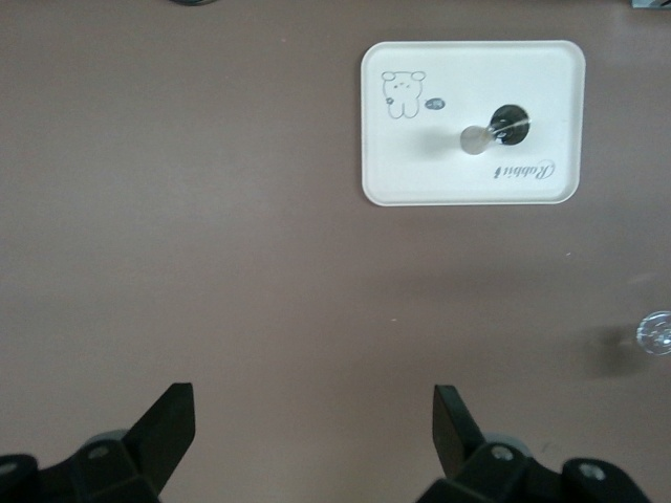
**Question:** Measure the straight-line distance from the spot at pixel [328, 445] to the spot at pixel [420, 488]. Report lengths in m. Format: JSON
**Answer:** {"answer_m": 0.165}

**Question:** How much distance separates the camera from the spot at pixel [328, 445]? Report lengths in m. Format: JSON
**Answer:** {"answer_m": 0.631}

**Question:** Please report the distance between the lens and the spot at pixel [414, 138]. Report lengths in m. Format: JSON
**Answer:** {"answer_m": 0.570}

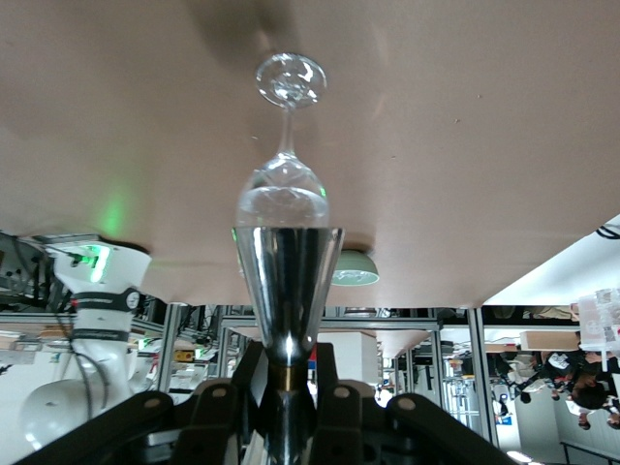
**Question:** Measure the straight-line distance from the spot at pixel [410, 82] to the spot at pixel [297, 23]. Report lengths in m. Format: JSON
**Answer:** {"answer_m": 0.124}

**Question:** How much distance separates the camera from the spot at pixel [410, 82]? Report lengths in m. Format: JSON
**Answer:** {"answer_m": 0.365}

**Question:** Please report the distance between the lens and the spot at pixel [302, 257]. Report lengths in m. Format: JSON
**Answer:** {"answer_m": 0.115}

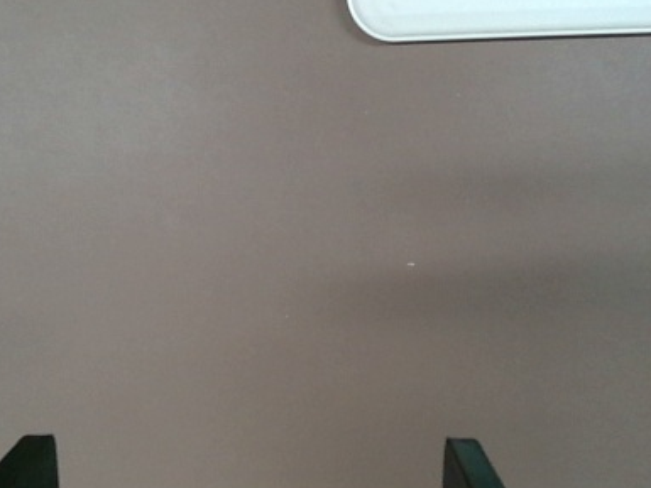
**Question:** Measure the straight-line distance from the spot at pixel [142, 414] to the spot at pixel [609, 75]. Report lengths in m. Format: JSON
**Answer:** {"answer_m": 0.452}

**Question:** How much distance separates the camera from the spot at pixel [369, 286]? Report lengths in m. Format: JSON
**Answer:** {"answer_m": 0.521}

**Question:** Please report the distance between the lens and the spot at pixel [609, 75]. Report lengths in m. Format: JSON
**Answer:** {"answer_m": 0.501}

